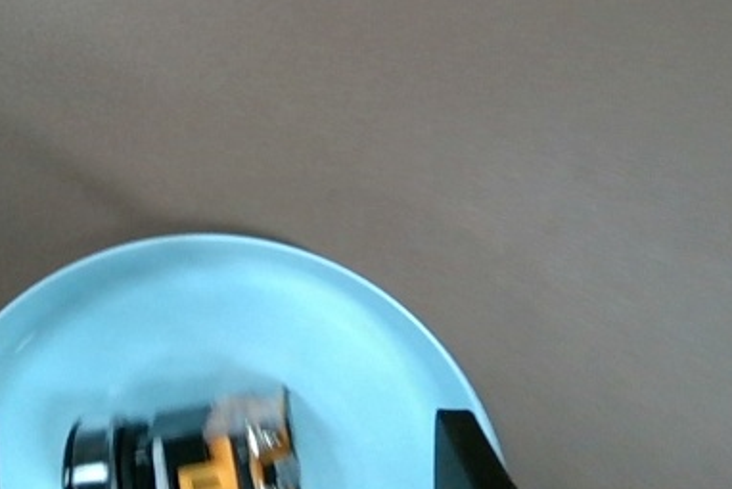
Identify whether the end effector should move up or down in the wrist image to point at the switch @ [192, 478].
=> Direction: down.
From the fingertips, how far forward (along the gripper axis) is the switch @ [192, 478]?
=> That'd be 3.9 centimetres.
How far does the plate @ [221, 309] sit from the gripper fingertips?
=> It measures 7.7 centimetres.
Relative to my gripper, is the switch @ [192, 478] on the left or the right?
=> From what I can see, left.
